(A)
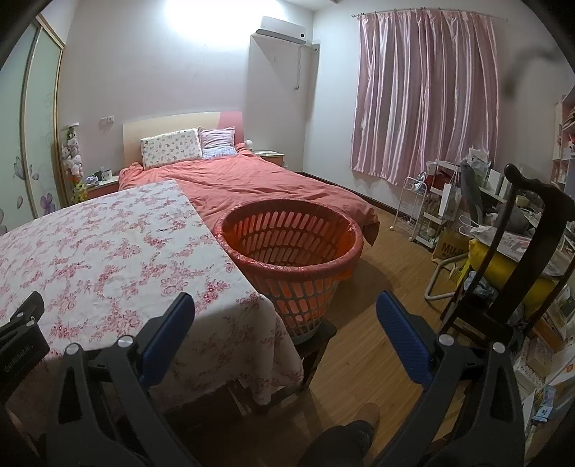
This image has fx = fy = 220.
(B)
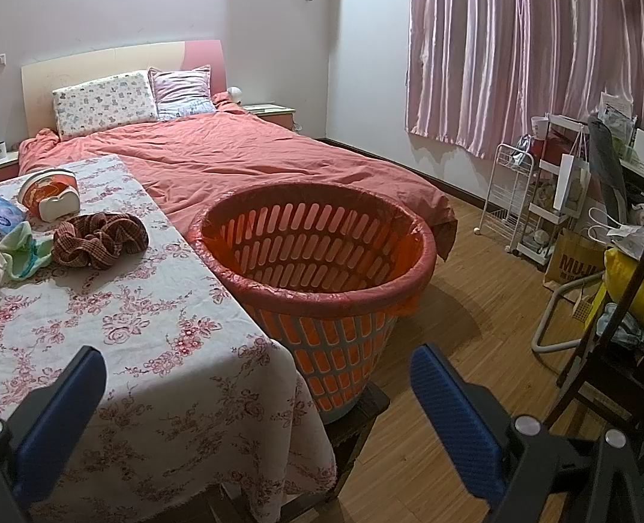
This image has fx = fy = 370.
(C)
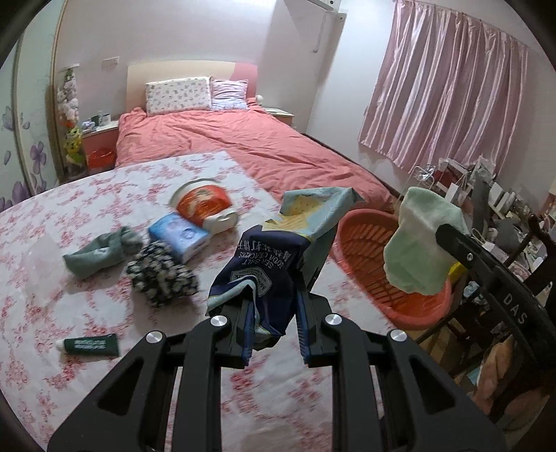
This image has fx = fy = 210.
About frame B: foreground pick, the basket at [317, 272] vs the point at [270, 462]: the point at [270, 462]
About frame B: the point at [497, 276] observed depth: 169.1 centimetres
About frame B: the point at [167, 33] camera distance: 209.5 centimetres
